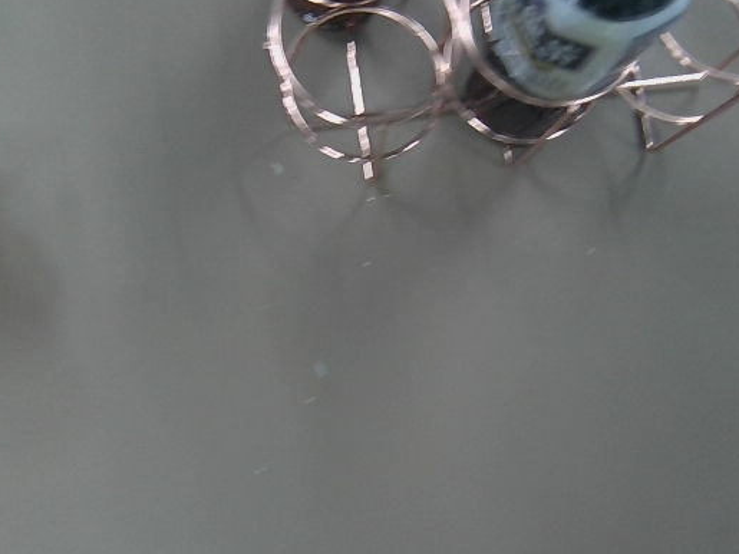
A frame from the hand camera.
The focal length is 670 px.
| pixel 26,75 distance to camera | 16.6 inches |
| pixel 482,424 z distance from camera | 16.1 inches |
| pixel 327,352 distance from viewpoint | 16.2 inches |
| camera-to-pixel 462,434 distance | 16.1 inches |
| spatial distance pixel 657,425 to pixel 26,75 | 17.8 inches |
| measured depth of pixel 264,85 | 16.8 inches |
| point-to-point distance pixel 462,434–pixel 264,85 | 9.9 inches |
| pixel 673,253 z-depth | 16.8 inches |
